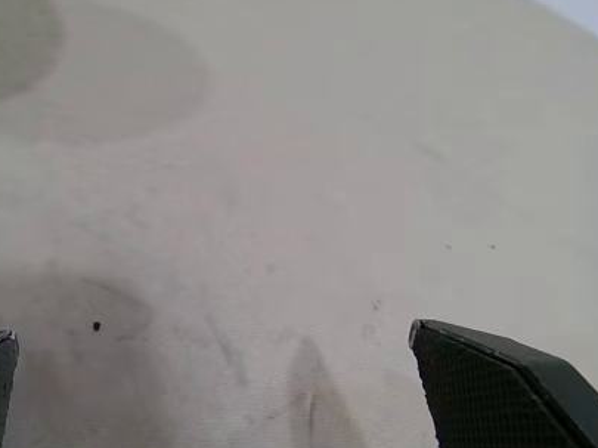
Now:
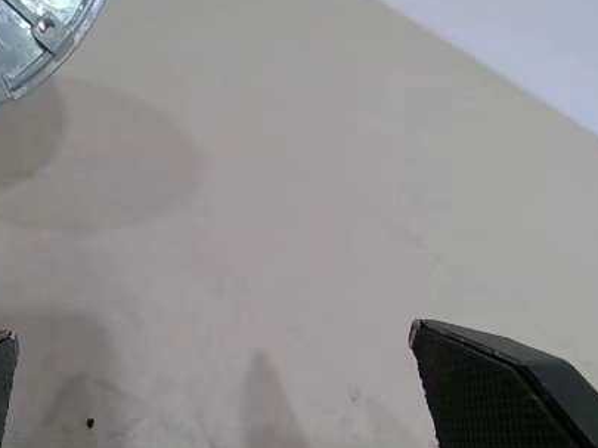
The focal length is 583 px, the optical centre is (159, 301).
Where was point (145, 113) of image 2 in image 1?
[147, 30]
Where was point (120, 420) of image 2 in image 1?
[128, 324]
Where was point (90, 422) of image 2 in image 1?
[96, 325]
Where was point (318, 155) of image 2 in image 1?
[330, 74]
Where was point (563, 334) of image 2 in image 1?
[593, 250]
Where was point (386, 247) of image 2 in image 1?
[404, 163]
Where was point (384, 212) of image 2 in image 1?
[402, 129]
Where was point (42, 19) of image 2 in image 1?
out of view
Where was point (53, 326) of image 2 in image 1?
[55, 232]
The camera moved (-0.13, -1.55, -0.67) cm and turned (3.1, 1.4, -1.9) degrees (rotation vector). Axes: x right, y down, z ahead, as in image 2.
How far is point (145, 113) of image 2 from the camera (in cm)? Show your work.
Match in image 1: (147, 30)
Lens distortion: small
With the camera's turn undone = (147, 30) rotated by (-3.1, -1.4, 1.9) degrees = (141, 67)
Shift in y = 67 - 113 = -46 px
Pixels from centre = 67 - 301 = -234 px
Depth = (focal length * move down - pixels from centre * move ahead) / shift = (583 * (-1.55) - (-234) * (-0.67)) / (-46) = (-903.65 - 156.78) / (-46) = -1060.43 / (-46) = 23.1 cm
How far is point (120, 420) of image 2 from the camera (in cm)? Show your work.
Match in image 1: (128, 324)
Lens distortion: small
With the camera's turn undone = (128, 324) rotated by (-3.1, -1.4, 1.9) degrees = (112, 354)
Shift in y = 354 - 420 = -66 px
Pixels from centre = 354 - 301 = 53 px
Depth = (focal length * move down - pixels from centre * move ahead) / shift = (583 * (-1.55) - 53 * (-0.67)) / (-66) = (-903.65 - (-35.51)) / (-66) = -868.14 / (-66) = 13.2 cm
